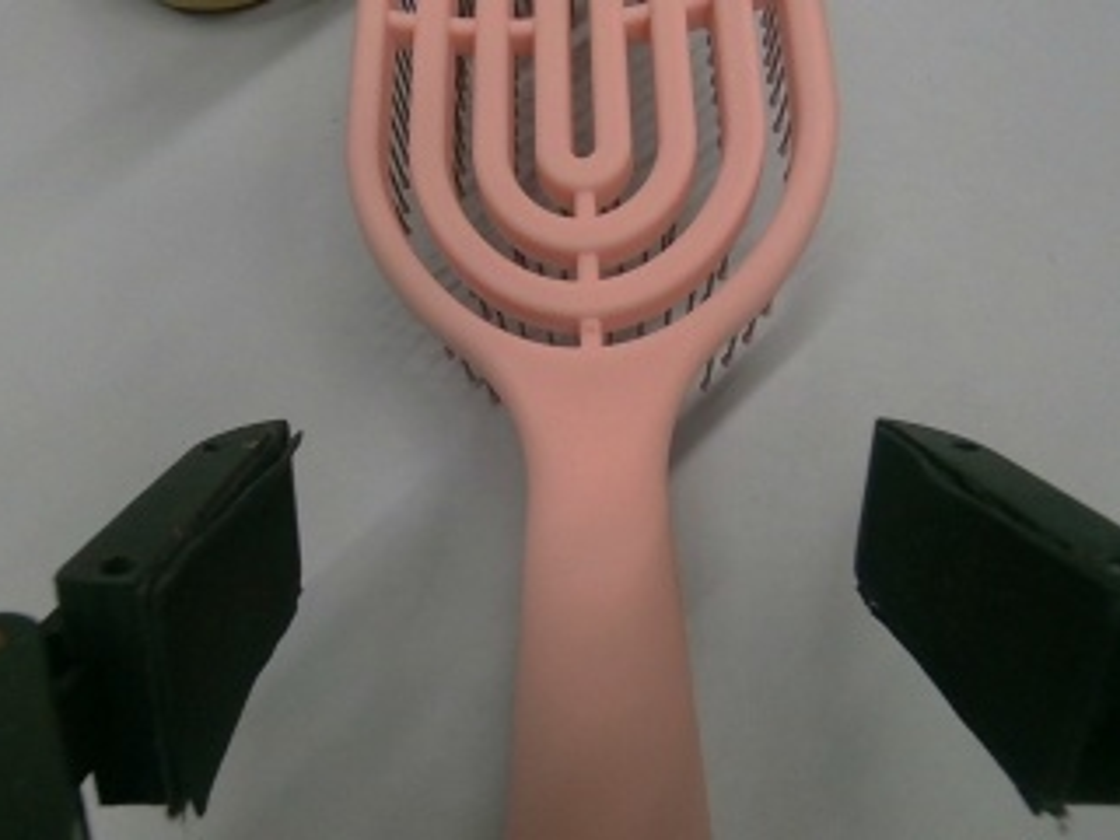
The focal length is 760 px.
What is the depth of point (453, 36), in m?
0.123
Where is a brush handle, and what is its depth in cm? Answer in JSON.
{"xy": [607, 743], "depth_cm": 9.3}
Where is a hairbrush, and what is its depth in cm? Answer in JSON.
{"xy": [568, 124], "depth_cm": 11.2}
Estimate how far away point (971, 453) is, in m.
0.082
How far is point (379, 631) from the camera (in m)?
0.124
